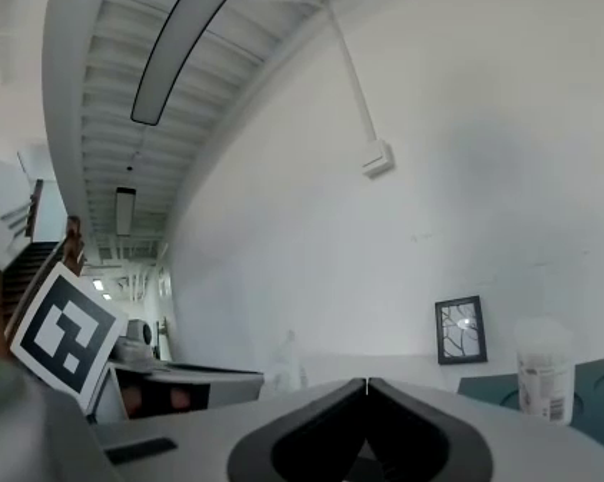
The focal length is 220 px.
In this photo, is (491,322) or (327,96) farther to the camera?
(327,96)

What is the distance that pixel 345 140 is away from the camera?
70.9 cm

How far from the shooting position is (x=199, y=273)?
68.18 inches

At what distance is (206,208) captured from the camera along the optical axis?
5.414ft

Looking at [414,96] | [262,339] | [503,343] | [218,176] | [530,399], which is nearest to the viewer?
[530,399]

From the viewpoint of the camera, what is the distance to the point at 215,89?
4.943 feet

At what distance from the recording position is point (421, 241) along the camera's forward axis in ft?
1.610

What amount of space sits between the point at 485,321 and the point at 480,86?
61.2 cm

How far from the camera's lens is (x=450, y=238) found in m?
0.435

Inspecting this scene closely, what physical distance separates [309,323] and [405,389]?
74.3 centimetres

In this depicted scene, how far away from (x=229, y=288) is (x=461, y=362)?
1.229 metres

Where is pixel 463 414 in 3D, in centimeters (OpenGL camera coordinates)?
(5.1, -5.9, -4.6)

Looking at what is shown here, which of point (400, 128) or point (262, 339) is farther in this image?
point (262, 339)

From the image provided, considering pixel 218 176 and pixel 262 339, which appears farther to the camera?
pixel 218 176

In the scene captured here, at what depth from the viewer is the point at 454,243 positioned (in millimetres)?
426

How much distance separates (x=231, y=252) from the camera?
1.287 metres

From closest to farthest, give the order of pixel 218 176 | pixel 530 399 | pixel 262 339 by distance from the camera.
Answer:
pixel 530 399 < pixel 262 339 < pixel 218 176

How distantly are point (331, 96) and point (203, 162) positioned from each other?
142.1cm

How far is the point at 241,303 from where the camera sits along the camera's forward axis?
46.69 inches

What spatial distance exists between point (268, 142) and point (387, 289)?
91.1cm

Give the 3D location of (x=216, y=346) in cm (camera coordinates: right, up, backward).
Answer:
(-65.4, -74.4, -149.7)

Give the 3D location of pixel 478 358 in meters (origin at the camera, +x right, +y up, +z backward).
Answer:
(0.349, -0.240, -0.302)

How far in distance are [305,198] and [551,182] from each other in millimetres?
756
